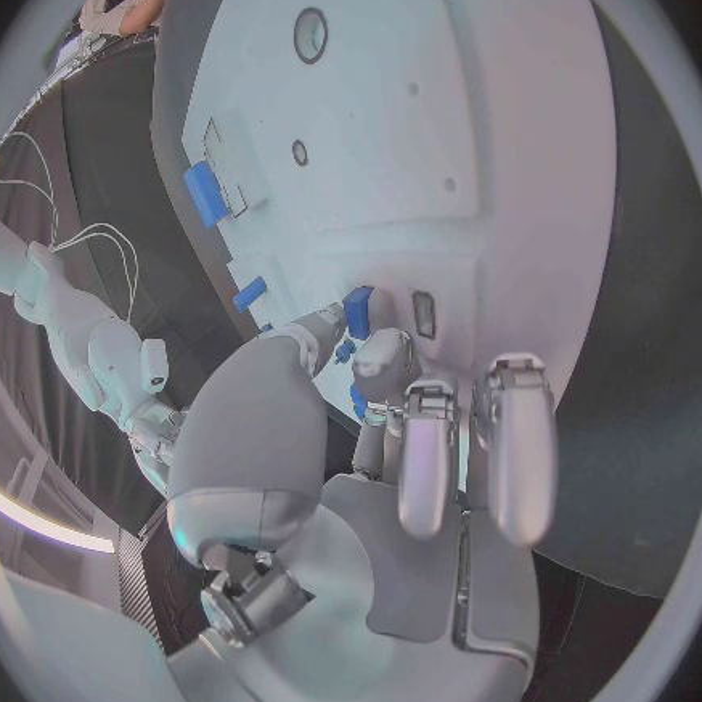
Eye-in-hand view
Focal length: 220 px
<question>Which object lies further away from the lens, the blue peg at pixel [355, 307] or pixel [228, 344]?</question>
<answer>pixel [228, 344]</answer>
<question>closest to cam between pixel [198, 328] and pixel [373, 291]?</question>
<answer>pixel [373, 291]</answer>
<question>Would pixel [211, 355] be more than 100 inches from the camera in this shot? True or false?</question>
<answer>false</answer>
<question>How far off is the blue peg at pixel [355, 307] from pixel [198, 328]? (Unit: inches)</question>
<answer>roughly 45.1 inches</answer>
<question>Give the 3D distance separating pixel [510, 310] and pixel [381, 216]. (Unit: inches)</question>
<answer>roughly 2.6 inches</answer>
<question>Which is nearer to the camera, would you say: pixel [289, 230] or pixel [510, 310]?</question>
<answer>pixel [510, 310]</answer>
